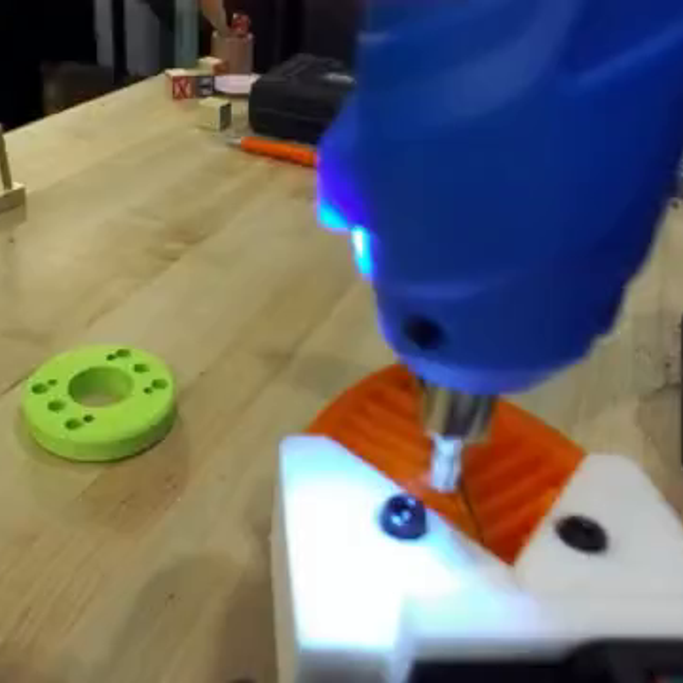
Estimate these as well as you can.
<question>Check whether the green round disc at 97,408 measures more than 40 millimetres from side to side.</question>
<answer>yes</answer>
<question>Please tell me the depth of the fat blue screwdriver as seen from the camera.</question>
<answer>101 millimetres</answer>
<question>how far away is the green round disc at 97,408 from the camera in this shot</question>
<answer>393 millimetres</answer>
